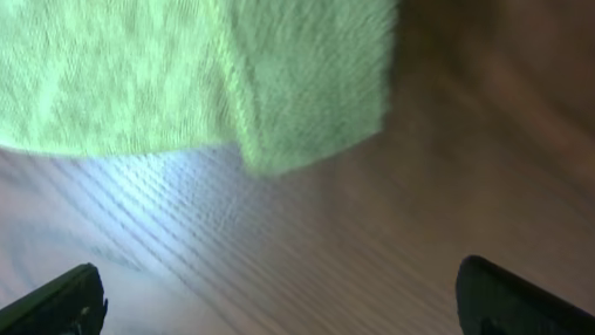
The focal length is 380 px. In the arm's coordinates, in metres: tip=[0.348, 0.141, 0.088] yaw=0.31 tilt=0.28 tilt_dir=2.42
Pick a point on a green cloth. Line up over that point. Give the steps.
Green cloth: at (90, 48)
Going straight down, the gripper lands at: (301, 183)
Gap right in the image ≈ -0.098 m
Gap up in the image ≈ 0.065 m
Image right, in the arm's axes = (cos(yaw), sin(yaw)) = (cos(0.31), sin(0.31)) = (0.952, 0.305)
Image up, in the arm's axes = (-sin(yaw), cos(yaw)) = (-0.305, 0.952)
Move = gap right * image right + gap up * image up = -0.098 * (0.952, 0.305) + 0.065 * (-0.305, 0.952) = (-0.113, 0.032) m
Target = tip + move = (0.348, 0.141) + (-0.113, 0.032) = (0.235, 0.173) m
Length of the move = sqrt((-0.113)^2 + 0.032^2) = 0.117 m
Lined up before the move (within 0.02 m)? 0.117 >= 0.02, so no
